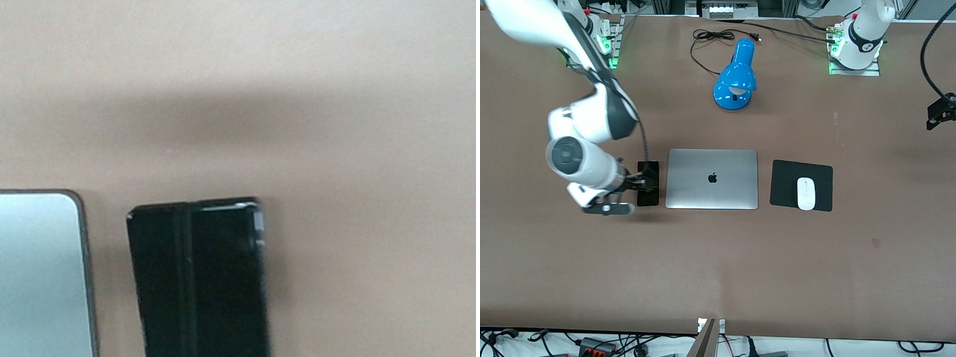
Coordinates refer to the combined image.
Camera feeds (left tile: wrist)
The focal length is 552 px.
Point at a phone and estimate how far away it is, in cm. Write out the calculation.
Pixel: (199, 326)
Endpoints: (144, 336), (268, 327)
Apparent span = sqrt((268 - 144)^2 + (336 - 327)^2) = 124 px
Actual span: about 6.9 cm
Distance from the camera = focal length * actual span / apparent span = 552 * 6.9 / 124 = 30.7 cm
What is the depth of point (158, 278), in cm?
30.0
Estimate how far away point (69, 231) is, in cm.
29.4
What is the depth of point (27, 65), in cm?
28.5
